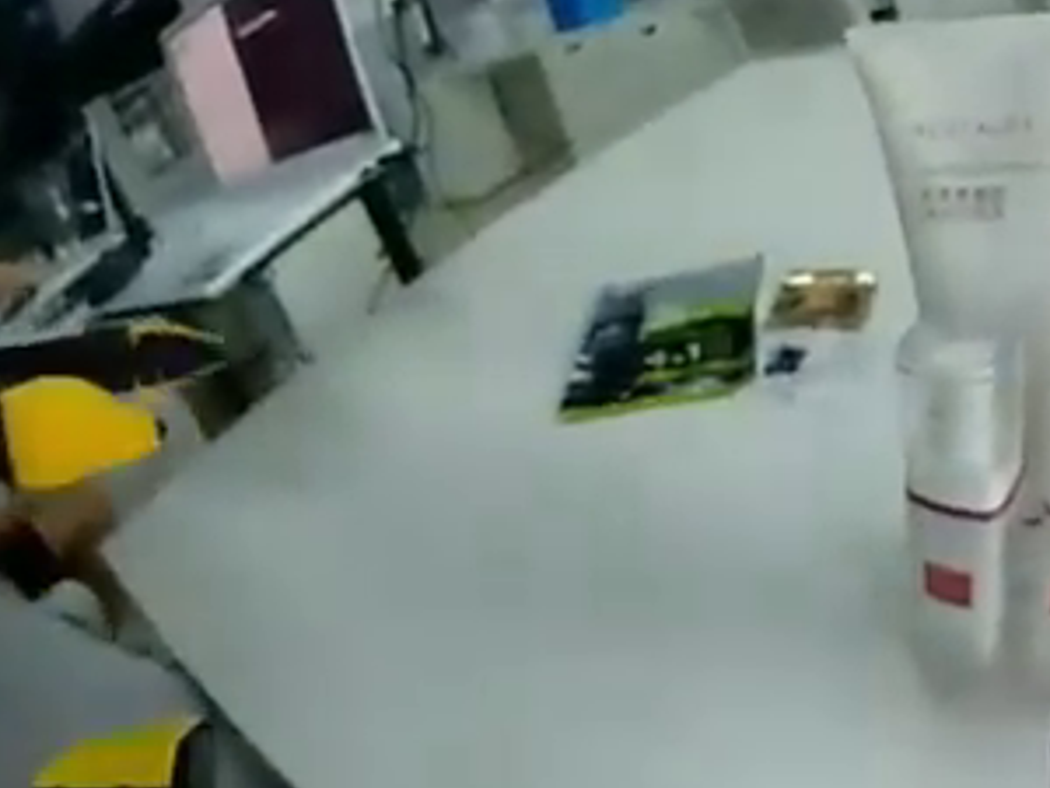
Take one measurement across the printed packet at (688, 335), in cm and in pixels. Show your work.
True span ≈ 11.8 cm
Opposite edges: (572, 359), (758, 322)
Span in the image = √((758 - 572)² + (359 - 322)²) = 190 px
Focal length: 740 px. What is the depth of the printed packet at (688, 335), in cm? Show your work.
Depth = focal length · true span / span in the image = 740 · 11.8 / 190 = 46.0 cm
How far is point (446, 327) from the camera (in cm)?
59.1
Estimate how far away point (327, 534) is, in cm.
40.0
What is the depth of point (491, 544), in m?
0.349
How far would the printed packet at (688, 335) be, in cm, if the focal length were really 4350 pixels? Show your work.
Depth = focal length · true span / span in the image = 4350 · 11.8 / 190 = 270.2 cm
